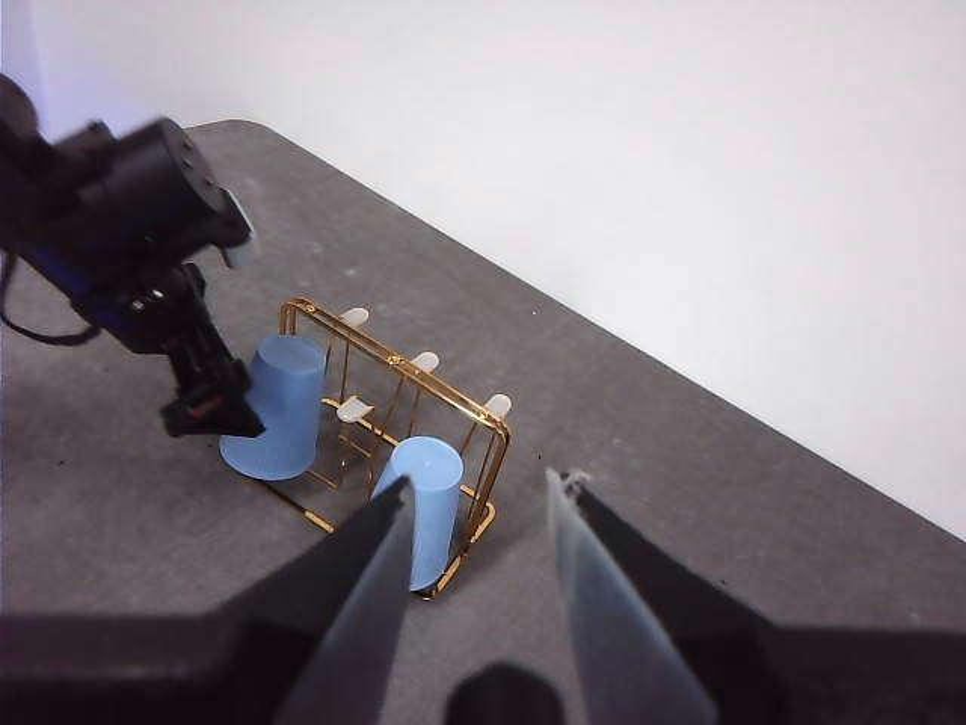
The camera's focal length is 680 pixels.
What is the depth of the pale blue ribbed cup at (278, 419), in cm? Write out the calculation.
Physical size ≈ 12.3 cm
Endpoints: (255, 478), (311, 340)
Apparent size = √((311 − 255)² + (478 − 340)²) = 149 px
Distance = focal length × physical size ÷ apparent size = 680 × 12.3 ÷ 149 = 56.1 cm
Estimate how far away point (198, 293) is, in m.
0.469
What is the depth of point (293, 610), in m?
0.080
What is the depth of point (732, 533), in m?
0.738
